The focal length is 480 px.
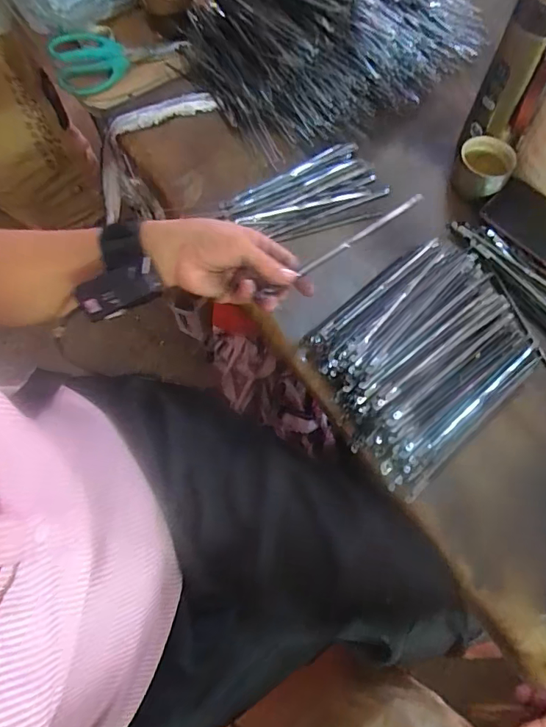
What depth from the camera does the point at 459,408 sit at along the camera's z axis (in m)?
0.454

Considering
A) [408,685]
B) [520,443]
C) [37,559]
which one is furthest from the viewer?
[408,685]

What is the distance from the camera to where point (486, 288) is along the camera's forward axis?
48.8 centimetres

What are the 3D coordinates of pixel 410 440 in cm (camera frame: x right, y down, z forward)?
(12.8, 7.2, 43.7)

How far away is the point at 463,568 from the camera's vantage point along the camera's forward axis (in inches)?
16.34

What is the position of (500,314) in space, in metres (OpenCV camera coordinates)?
(0.237, -0.051, 0.489)

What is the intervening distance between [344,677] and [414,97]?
72.4 cm

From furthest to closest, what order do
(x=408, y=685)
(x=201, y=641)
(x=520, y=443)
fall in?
1. (x=408, y=685)
2. (x=520, y=443)
3. (x=201, y=641)

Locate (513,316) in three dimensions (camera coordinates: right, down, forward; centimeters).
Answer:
(25.5, -5.0, 49.5)

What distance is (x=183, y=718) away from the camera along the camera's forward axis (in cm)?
40.8

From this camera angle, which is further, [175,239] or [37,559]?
[175,239]

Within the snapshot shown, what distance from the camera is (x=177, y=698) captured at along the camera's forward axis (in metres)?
0.401

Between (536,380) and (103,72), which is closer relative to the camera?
(536,380)

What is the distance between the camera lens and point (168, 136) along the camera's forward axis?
611mm

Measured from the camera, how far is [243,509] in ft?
1.402

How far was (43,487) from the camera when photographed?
31.1cm

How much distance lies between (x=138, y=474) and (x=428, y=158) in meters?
0.497

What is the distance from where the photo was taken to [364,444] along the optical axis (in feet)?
1.486

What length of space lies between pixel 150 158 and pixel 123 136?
43 millimetres

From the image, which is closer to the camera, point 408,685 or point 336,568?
point 336,568

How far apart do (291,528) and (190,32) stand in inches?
24.62

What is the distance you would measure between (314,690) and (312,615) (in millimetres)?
245
